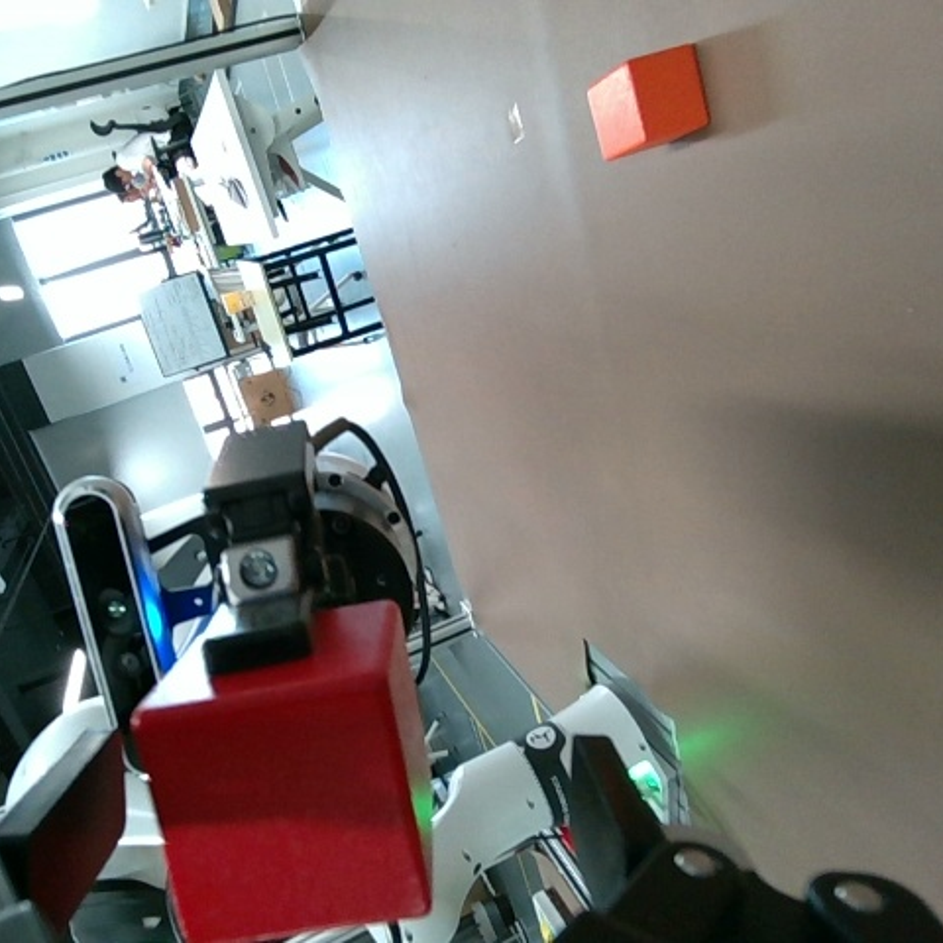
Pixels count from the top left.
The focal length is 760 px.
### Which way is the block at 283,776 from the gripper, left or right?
Left.

